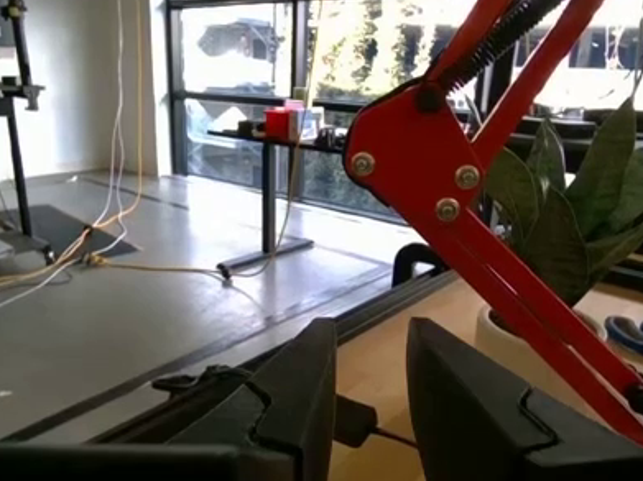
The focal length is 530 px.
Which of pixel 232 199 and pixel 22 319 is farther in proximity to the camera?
pixel 232 199

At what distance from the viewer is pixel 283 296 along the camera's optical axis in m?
2.614

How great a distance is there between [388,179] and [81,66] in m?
4.913

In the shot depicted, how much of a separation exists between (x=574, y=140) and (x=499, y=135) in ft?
2.973

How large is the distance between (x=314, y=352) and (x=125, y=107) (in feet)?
16.695

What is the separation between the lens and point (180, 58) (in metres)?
4.623

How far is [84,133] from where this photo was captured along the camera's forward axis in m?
4.617

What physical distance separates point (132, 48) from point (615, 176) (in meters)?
4.858

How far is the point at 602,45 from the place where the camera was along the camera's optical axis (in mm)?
1078

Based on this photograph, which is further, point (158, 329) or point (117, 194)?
point (117, 194)

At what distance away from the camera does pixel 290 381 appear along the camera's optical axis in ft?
0.247

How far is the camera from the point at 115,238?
3336 millimetres

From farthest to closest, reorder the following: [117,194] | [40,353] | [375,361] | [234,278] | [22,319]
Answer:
[117,194] > [234,278] > [22,319] > [40,353] > [375,361]

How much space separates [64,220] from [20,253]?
74.8 cm

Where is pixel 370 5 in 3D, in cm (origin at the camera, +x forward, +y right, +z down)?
(347.2, 32.0, -152.5)

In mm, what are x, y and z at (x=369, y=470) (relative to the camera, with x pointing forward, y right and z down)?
(351, 32, 153)

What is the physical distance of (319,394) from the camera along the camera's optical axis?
0.237 ft

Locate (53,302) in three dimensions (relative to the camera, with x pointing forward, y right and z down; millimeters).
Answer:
(2449, -1239, 290)

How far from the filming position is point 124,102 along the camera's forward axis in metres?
4.722

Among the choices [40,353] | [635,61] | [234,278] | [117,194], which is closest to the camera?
[635,61]

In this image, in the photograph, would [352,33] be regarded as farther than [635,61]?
Yes

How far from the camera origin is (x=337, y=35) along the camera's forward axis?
11.921ft

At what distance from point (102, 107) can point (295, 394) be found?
509.5 centimetres
